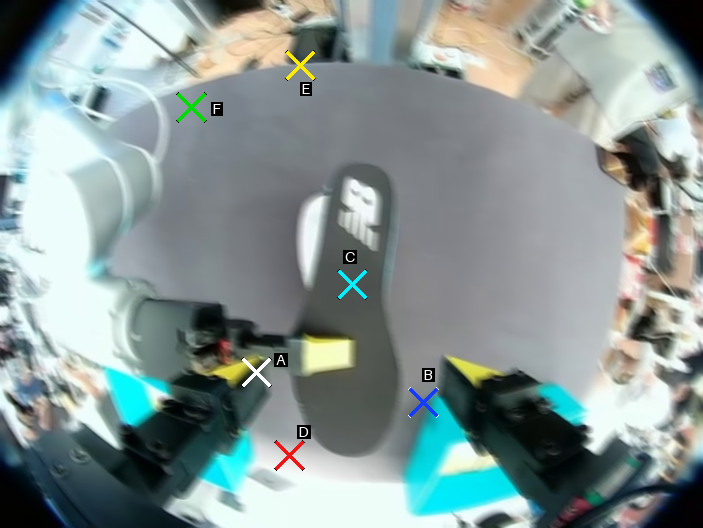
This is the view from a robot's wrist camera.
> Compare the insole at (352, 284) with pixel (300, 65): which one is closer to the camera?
The insole at (352, 284)
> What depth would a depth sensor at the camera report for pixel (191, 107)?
38.6 centimeters
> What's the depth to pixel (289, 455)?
46.4 centimeters
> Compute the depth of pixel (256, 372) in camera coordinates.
9.9 centimeters
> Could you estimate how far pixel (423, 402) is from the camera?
43.0 centimeters
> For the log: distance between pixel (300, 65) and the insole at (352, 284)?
46.8 centimeters
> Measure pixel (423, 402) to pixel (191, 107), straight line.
81.6 centimeters
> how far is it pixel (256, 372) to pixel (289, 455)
57.3 centimeters
